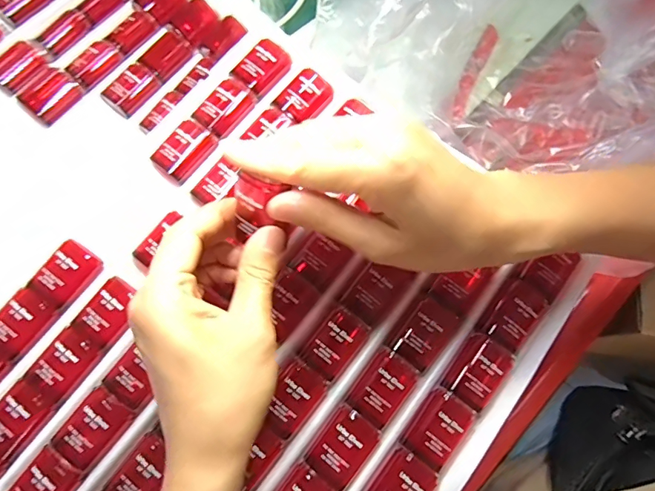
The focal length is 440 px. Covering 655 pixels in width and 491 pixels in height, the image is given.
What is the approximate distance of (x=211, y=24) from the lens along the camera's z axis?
40.6 centimetres

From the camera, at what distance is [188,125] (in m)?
0.314

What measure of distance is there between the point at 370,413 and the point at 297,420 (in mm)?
45

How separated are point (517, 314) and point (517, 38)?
314 millimetres

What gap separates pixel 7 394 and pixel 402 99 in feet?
1.198

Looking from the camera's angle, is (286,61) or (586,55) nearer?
(286,61)

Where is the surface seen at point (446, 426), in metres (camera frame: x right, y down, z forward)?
(0.072, 0.109, 0.265)

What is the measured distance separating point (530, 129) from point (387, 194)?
30.3 cm

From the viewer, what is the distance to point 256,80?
32.6 cm

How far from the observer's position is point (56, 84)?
14.42 inches

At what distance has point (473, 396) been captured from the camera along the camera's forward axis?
0.896 ft

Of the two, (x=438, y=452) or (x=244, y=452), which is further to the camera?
(x=438, y=452)

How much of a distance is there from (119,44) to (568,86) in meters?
0.416

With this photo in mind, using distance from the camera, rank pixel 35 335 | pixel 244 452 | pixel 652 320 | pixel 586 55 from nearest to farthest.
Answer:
pixel 244 452 → pixel 35 335 → pixel 586 55 → pixel 652 320

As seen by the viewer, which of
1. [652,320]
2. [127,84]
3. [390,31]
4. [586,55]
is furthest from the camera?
[652,320]

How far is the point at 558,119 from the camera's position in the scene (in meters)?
0.419

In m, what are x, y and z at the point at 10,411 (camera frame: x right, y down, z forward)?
(-0.191, 0.100, 0.266)

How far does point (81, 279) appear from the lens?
0.292m

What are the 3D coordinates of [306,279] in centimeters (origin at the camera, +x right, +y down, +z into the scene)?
(-1.4, 2.3, 29.0)

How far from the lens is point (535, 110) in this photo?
1.378ft

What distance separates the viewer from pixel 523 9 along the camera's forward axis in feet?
1.545

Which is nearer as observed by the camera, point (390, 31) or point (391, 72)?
point (390, 31)

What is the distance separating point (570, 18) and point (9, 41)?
20.54 inches
